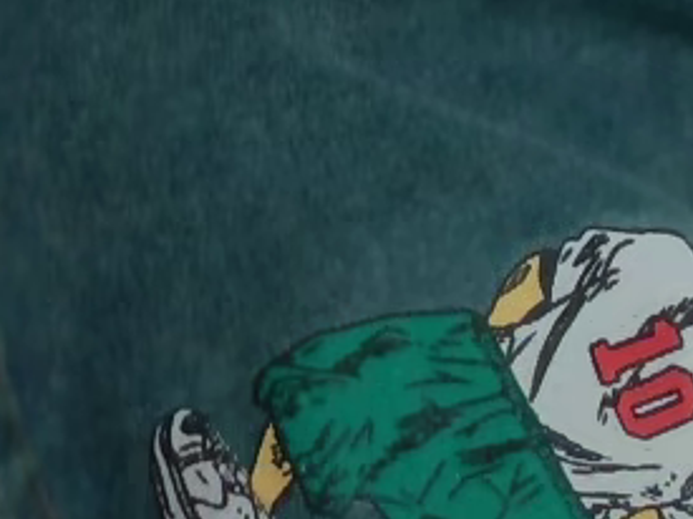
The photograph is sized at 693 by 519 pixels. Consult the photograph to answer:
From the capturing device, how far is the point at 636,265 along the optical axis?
28.6 centimetres

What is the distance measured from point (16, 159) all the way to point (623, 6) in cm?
14.4

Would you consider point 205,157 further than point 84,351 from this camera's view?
Yes

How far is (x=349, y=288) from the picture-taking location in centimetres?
24.4

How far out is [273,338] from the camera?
0.755 ft

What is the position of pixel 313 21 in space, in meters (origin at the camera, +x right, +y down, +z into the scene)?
(-0.006, -0.041, 0.265)

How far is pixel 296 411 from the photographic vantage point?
0.226 m

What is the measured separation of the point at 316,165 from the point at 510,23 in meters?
0.065

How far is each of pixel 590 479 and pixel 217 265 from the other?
77mm

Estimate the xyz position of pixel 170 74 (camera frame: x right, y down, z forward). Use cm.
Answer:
(-2.8, -2.9, 24.1)

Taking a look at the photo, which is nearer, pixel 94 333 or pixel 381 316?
pixel 94 333

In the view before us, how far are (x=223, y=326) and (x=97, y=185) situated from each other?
0.091 ft

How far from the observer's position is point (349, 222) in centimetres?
25.0

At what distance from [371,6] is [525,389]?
0.236 ft

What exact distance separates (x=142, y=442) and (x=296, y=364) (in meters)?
0.033

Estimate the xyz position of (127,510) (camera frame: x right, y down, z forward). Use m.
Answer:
(-0.029, 0.033, 0.200)

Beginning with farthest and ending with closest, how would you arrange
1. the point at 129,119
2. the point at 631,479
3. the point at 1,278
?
the point at 631,479, the point at 129,119, the point at 1,278

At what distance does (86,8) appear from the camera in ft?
0.752

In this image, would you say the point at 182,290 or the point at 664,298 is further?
the point at 664,298

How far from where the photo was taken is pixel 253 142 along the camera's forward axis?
245mm

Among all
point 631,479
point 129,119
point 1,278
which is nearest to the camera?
point 1,278

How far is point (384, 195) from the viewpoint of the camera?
0.258 meters

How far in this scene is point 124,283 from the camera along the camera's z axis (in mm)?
217
